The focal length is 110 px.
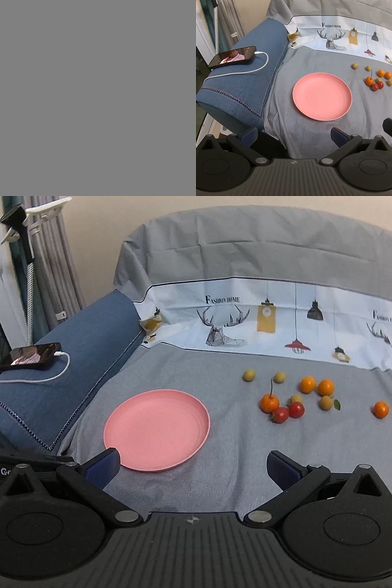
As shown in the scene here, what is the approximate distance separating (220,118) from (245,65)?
16.1 cm

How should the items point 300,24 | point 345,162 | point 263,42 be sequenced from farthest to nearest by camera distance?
point 300,24
point 263,42
point 345,162

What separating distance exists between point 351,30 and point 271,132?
0.721m

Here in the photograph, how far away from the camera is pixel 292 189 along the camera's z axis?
0.038 meters

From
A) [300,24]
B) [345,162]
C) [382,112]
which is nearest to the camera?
[345,162]

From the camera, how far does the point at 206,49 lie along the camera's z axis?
2.372ft

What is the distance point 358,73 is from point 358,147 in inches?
18.15

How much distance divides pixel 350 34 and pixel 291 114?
24.72 inches

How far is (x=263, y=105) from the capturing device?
0.340 metres

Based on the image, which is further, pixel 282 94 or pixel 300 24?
pixel 300 24

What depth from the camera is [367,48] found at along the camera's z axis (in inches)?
21.53

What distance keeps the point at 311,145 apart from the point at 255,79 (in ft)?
0.793

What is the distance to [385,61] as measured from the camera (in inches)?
18.58

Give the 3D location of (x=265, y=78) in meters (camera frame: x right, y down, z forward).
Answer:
(-0.093, -0.064, 0.356)

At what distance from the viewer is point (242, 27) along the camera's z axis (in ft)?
2.680

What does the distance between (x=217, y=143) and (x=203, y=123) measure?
1.050 meters

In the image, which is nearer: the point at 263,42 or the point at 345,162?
the point at 345,162

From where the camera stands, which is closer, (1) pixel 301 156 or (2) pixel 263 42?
(1) pixel 301 156

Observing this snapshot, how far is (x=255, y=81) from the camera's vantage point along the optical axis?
0.978 feet

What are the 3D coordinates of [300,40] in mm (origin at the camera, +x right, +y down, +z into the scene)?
(39, -355, 628)

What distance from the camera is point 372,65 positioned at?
0.464 meters

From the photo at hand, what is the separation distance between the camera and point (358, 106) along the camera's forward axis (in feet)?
1.124

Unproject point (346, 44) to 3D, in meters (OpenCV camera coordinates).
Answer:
(0.323, -0.331, 0.576)
